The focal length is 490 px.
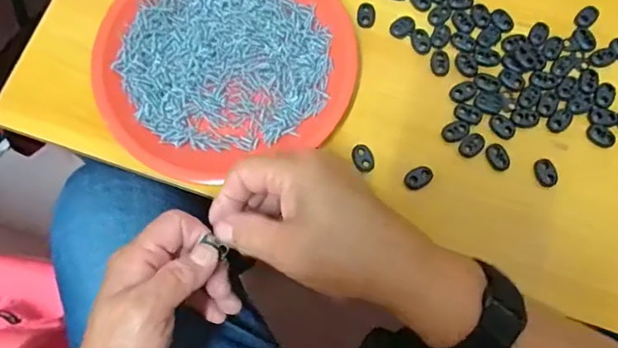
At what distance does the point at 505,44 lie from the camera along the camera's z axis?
39.7cm

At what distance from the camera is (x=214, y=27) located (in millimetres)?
396

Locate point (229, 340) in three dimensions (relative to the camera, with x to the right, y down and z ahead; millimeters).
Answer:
(-64, 134, 394)

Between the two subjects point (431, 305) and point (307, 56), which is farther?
point (307, 56)

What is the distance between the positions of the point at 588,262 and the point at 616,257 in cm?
2.3

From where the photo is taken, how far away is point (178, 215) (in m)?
0.304

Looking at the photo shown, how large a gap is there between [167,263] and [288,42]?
0.200m

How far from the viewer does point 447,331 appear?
0.246 metres

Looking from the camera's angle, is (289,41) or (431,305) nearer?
(431,305)

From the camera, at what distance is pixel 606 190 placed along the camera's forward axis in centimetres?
36.7

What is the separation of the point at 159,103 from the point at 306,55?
119 millimetres

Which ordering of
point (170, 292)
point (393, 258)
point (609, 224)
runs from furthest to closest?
1. point (609, 224)
2. point (170, 292)
3. point (393, 258)

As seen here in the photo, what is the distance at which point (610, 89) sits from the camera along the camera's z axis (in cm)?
38.5

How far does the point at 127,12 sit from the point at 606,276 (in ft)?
1.348

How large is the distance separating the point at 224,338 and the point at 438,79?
0.882 ft

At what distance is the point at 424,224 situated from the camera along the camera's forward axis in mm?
368

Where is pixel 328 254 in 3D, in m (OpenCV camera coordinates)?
(0.010, 0.040, 0.244)

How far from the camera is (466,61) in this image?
0.394 metres

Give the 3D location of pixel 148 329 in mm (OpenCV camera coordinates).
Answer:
(-86, 83, 262)

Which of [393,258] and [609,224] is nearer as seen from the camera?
[393,258]

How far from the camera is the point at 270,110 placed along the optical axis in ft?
1.253

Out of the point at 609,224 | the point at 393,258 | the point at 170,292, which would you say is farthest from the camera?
the point at 609,224

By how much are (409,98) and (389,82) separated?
0.020 meters
